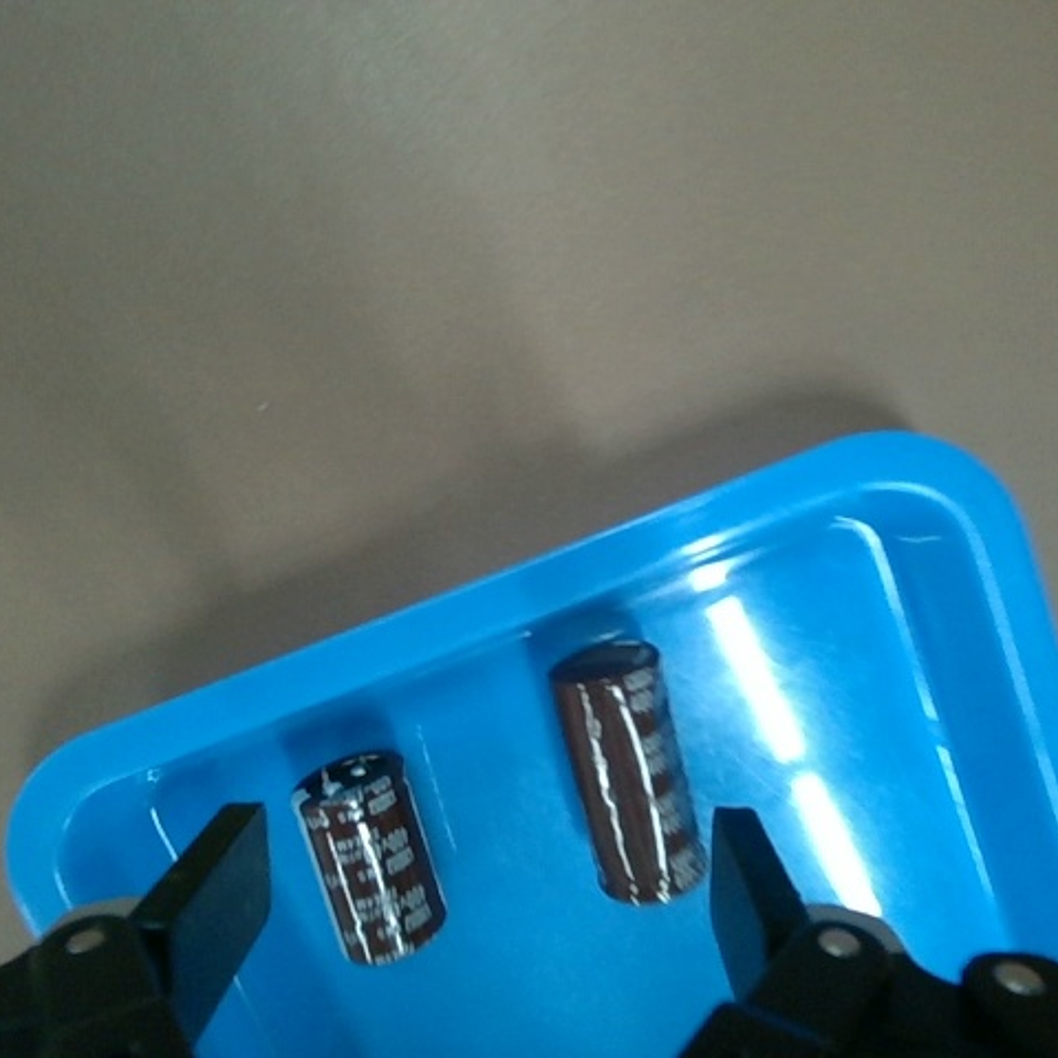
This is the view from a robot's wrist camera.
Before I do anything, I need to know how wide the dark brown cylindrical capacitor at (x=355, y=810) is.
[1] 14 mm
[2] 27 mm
2

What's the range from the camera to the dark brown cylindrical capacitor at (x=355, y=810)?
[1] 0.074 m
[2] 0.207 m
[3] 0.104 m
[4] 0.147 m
2

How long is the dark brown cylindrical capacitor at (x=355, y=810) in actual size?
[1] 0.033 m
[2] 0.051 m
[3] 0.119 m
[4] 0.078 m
2

